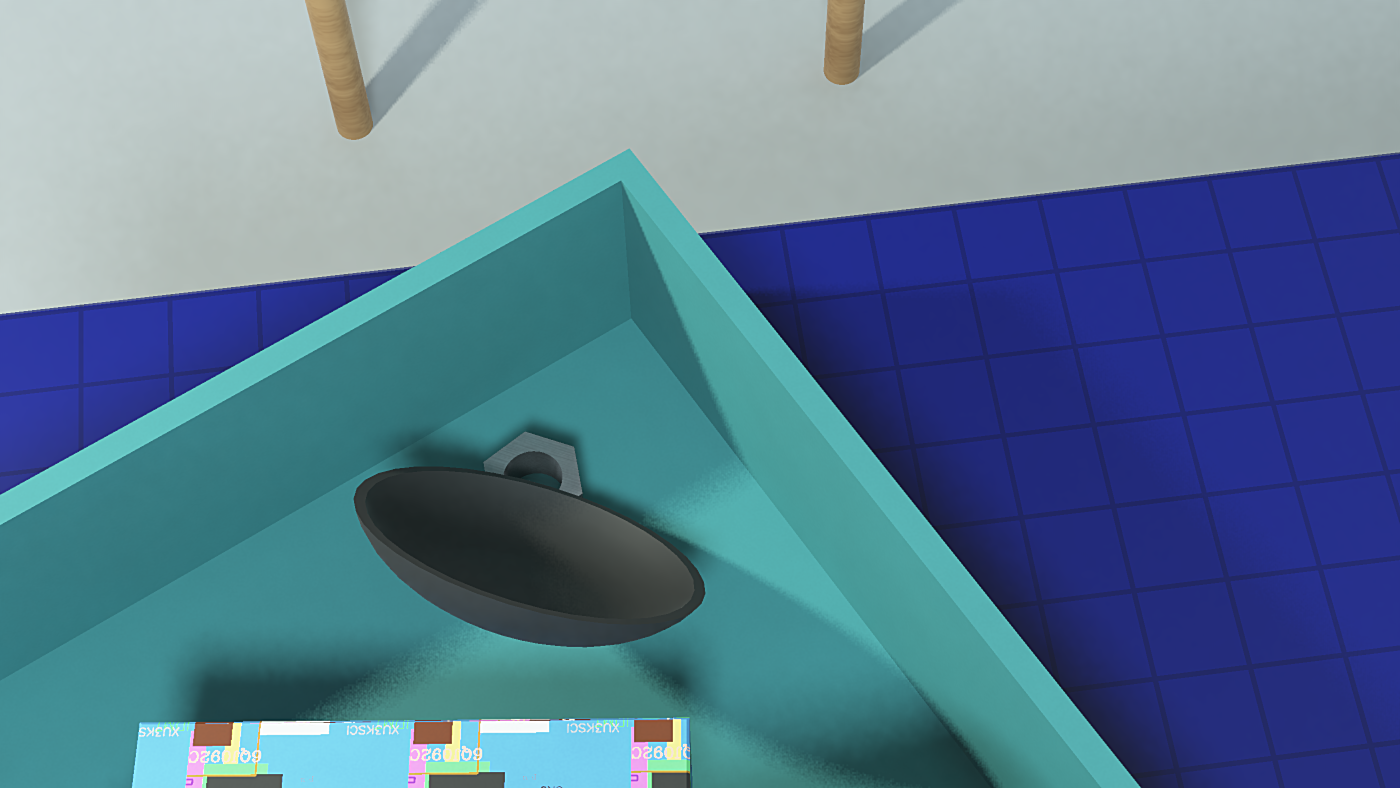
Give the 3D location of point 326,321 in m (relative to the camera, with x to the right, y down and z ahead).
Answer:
(-0.097, -0.019, 0.605)

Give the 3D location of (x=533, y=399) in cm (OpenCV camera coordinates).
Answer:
(-4.8, 0.2, 67.5)

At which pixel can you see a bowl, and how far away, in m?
(525,557), 0.627 m

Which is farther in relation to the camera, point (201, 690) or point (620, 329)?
point (620, 329)

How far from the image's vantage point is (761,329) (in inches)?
23.69

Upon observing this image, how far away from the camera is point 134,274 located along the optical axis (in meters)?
1.73

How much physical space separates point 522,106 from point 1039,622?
3.989 feet

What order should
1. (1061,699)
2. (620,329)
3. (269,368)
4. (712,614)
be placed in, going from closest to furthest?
1. (1061,699)
2. (269,368)
3. (712,614)
4. (620,329)

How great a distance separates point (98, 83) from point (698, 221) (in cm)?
48.7

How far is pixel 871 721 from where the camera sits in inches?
24.62

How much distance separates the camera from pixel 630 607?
2.008 ft

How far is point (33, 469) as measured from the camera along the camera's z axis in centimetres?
66.9

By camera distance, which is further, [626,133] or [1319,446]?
[626,133]

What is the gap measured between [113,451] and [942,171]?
1.24 meters

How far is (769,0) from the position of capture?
1.85m

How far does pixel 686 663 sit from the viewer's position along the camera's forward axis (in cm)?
63.4

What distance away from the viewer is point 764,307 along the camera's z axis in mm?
693

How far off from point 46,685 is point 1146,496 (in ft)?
1.02
